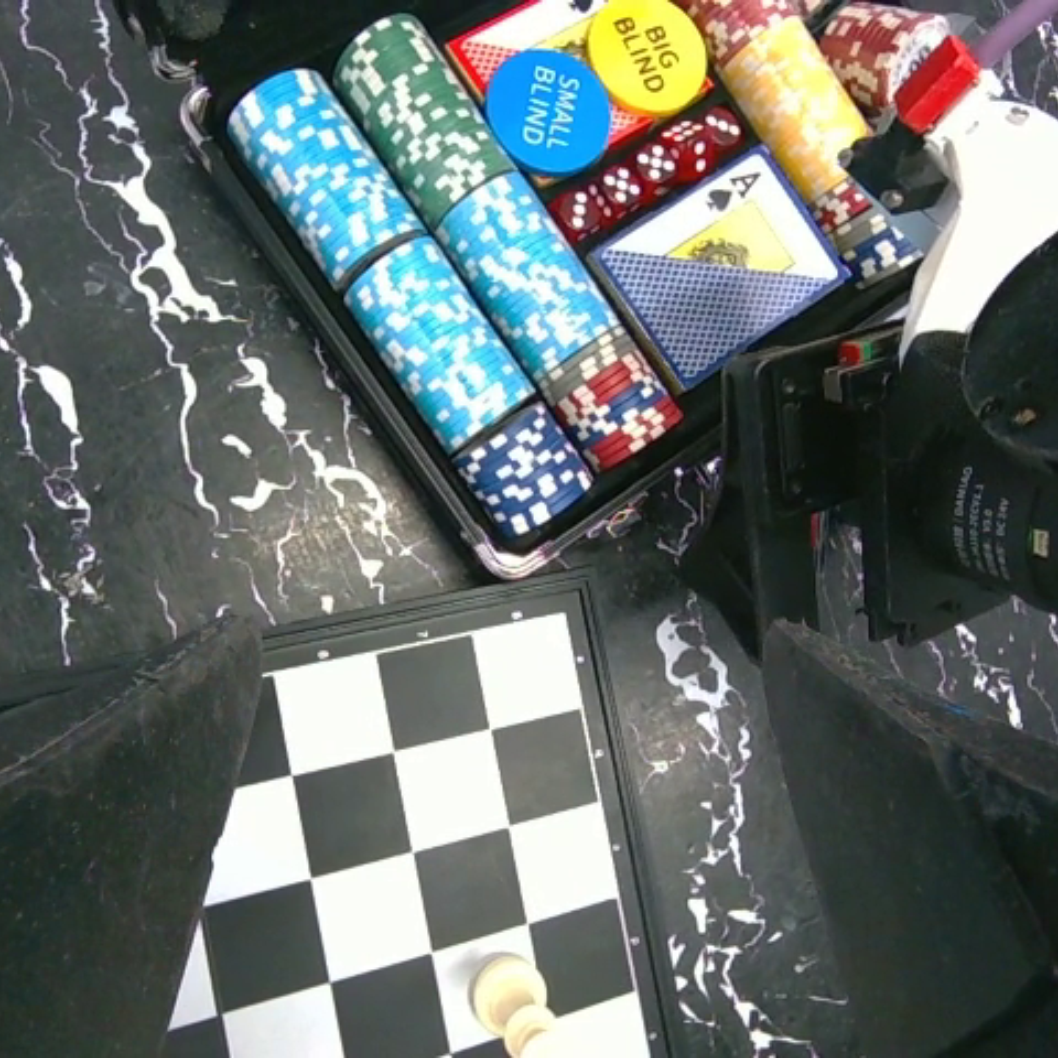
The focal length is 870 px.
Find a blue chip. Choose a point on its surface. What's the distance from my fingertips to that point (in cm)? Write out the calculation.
Where the fingertips would meet: pixel (510, 641), depth ≈ 14.9 cm
Blue chip: pixel (549, 109), depth ≈ 32.9 cm
Ahead = object depth - fingertip depth = 32.9 - 14.9 = 18.0 cm
Right of the fingertips ≈ 1.3 cm
Down from the fingertips ≈ -18.2 cm
Distance = √(ahead² + right² + down²) = √(18.0² + 1.3² + (-18.2)²) = 25.6 cm
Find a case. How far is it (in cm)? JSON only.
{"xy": [265, 38], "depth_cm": 29.9}
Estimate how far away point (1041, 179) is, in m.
0.221
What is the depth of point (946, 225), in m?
0.232
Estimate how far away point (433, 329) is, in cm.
29.6
